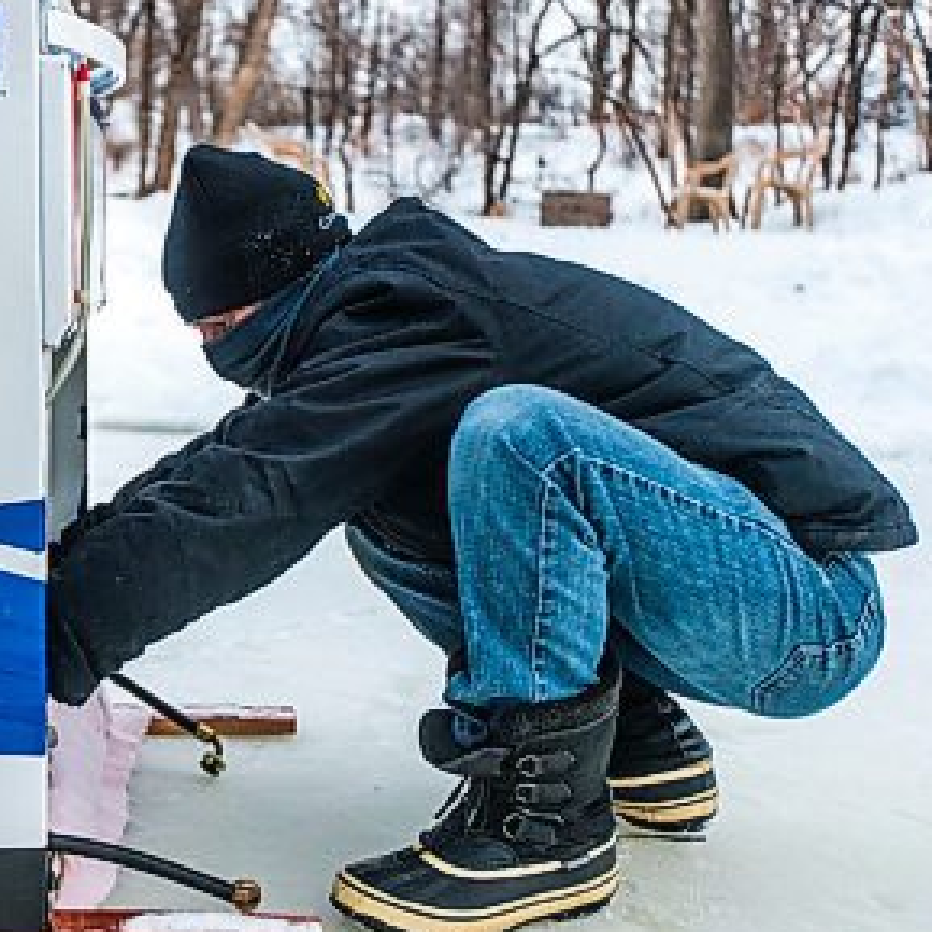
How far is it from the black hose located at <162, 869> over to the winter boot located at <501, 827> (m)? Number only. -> 0.37
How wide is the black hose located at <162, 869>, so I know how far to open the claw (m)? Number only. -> 0.02
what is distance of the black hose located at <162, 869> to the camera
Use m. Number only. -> 3.10
